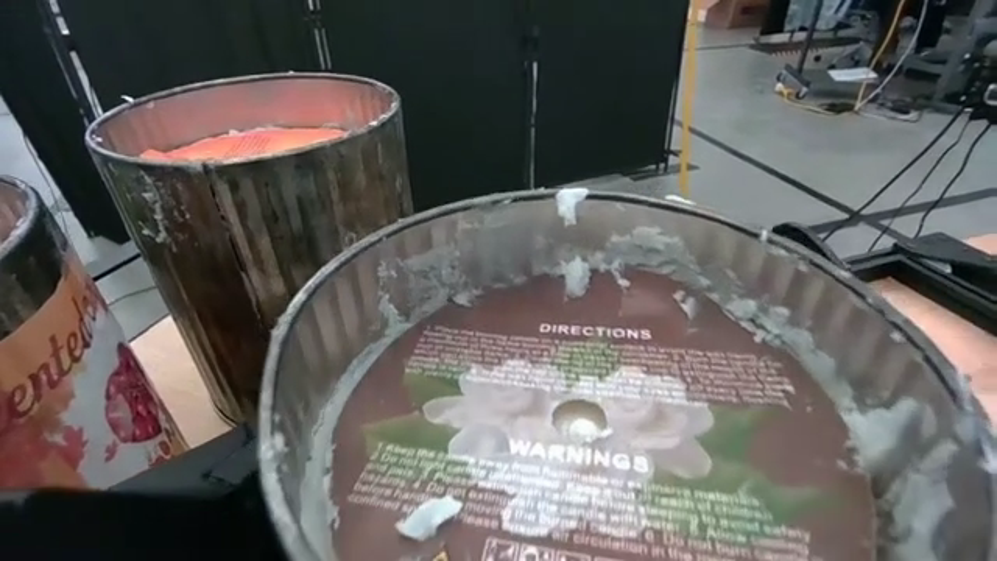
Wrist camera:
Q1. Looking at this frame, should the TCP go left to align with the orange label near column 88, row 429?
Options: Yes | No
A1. Yes

